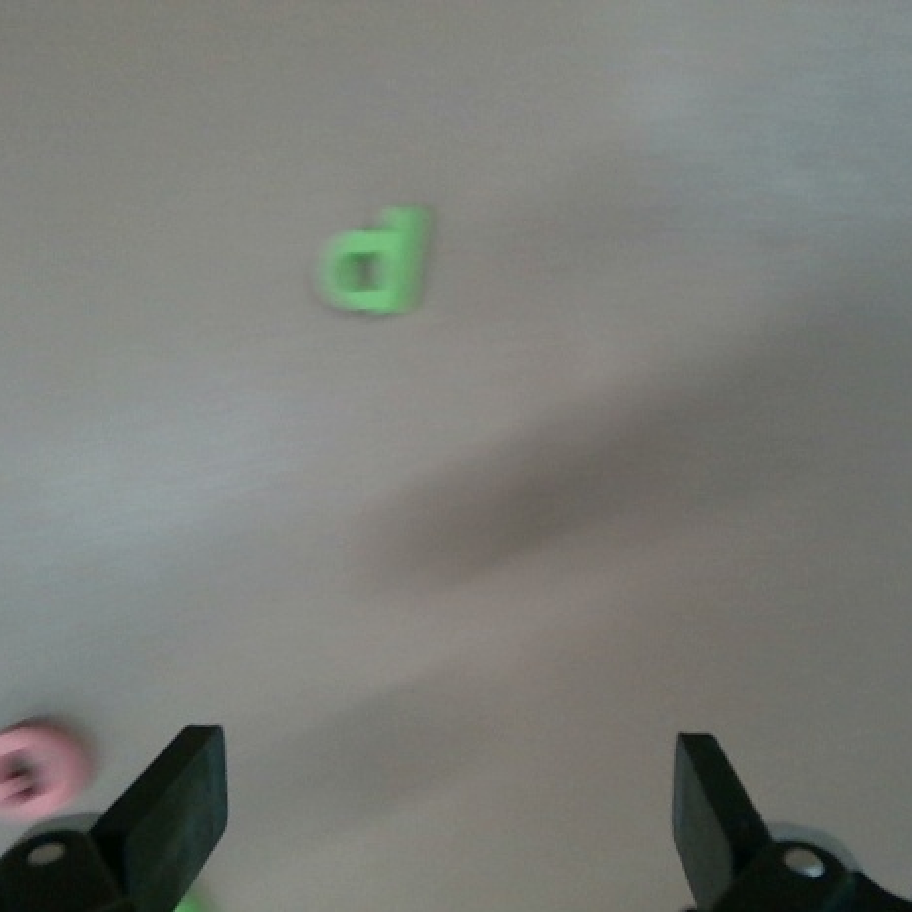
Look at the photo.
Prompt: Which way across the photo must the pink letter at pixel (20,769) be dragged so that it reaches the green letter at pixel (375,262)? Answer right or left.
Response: Right

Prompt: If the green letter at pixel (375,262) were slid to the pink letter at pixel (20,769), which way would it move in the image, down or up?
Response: Down

